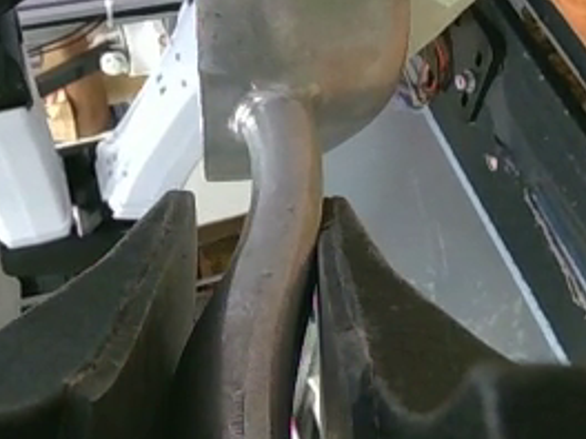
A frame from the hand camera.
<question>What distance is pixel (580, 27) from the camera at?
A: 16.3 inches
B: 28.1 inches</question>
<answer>A</answer>
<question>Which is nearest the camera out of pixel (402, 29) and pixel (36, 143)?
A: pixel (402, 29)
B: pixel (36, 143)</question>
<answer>A</answer>
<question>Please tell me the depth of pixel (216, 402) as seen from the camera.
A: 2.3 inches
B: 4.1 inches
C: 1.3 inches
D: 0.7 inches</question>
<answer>B</answer>
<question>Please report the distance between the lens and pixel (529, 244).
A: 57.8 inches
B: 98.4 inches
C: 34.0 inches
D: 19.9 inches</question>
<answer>D</answer>
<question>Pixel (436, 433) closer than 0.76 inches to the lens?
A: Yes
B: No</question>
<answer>B</answer>
